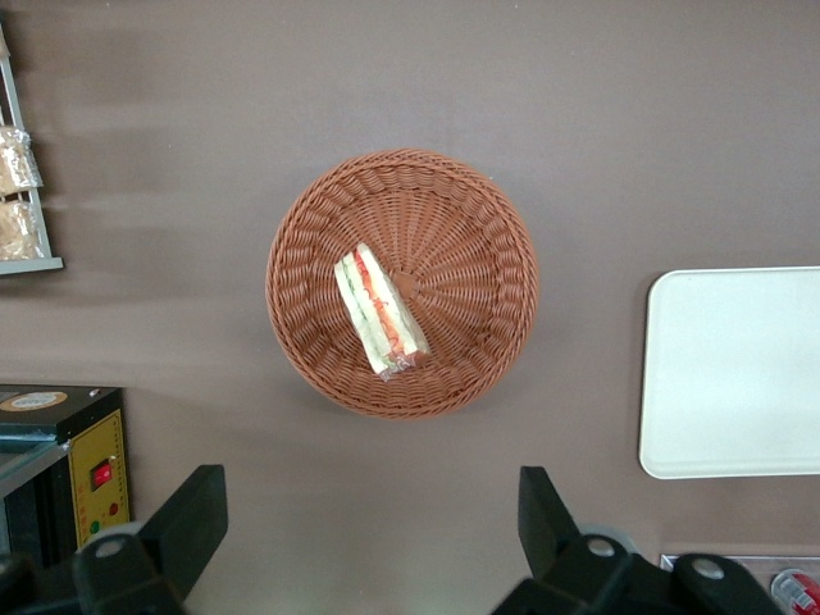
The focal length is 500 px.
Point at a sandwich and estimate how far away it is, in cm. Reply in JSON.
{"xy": [381, 314], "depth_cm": 49.8}
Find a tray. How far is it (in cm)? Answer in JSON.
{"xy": [736, 372], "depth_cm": 60.8}
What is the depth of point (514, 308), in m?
0.56
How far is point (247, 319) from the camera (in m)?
0.60
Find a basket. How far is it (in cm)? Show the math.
Pixel: (473, 245)
Edge pixels: (306, 188), (498, 380)
Size in pixels = sqrt((498 - 306)**2 + (380 - 188)**2) = 272 px
Actual size ~ 29.1 cm
Distance from the camera = focal length * actual size / size in pixels = 500 * 29.1 / 272 = 53.5 cm
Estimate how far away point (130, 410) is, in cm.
61.9
